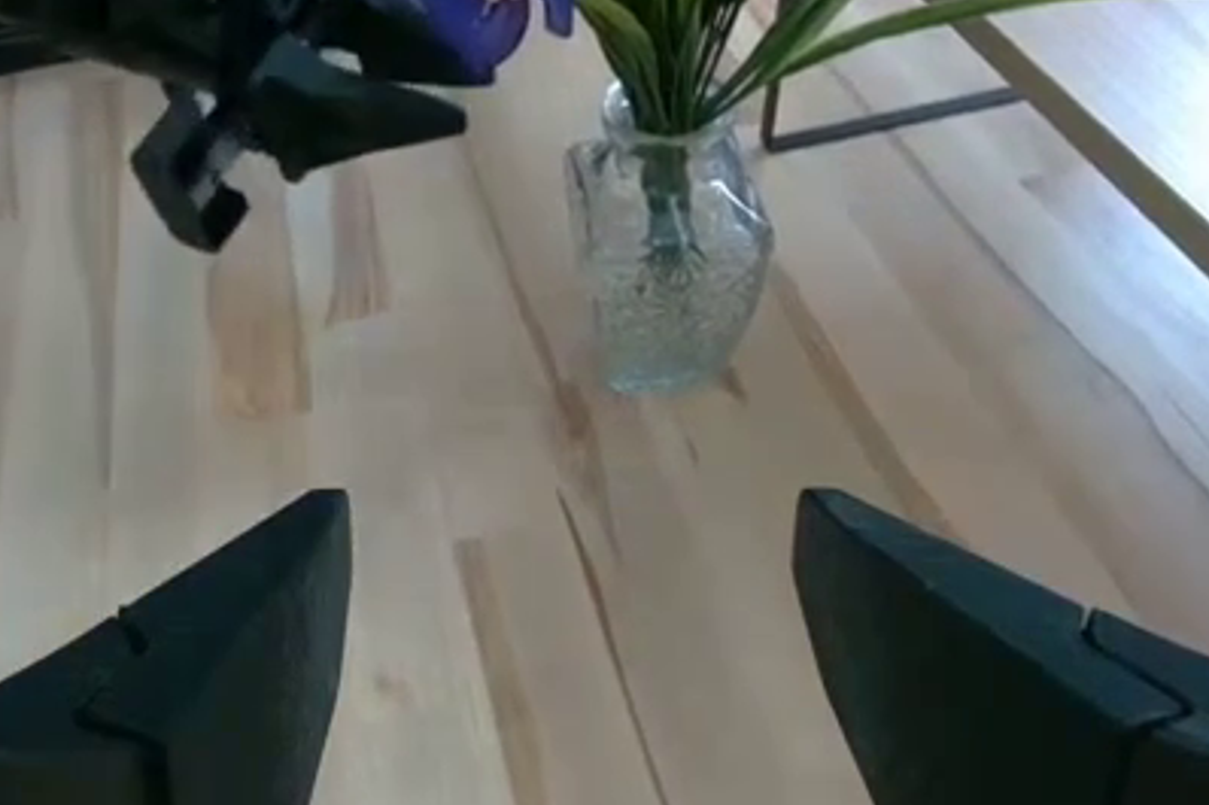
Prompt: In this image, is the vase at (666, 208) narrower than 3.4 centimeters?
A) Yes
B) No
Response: B) No

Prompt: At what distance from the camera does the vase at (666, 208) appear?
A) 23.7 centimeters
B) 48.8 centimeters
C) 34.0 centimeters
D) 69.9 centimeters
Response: C) 34.0 centimeters

